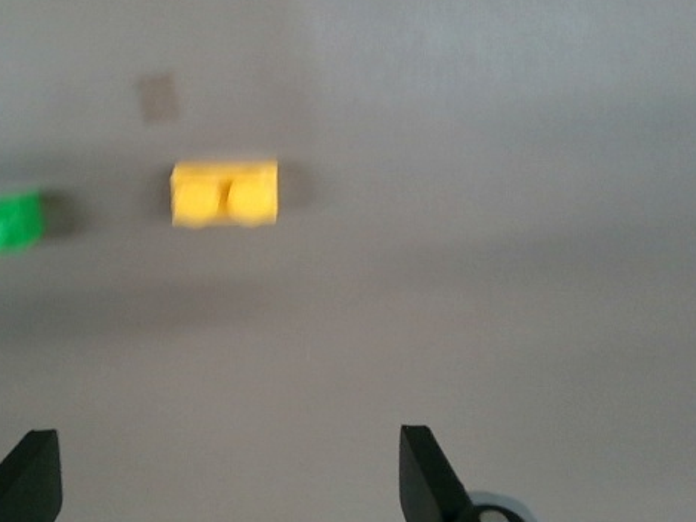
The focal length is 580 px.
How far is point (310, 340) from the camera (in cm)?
40.1
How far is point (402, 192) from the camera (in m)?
0.381
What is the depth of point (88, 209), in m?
0.376
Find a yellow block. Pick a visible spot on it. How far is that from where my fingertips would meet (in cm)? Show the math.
Where the fingertips would meet: at (232, 438), depth ≈ 16.4 cm
Yellow block: at (212, 193), depth ≈ 33.7 cm
Forward = object depth - fingertip depth = 33.7 - 16.4 = 17.3 cm
Right of the fingertips ≈ -2.2 cm
Down from the fingertips ≈ -7.9 cm
Straight-line distance = √(forward² + right² + down²) = √(17.3² + (-2.2)² + (-7.9)²) = 19.1 cm
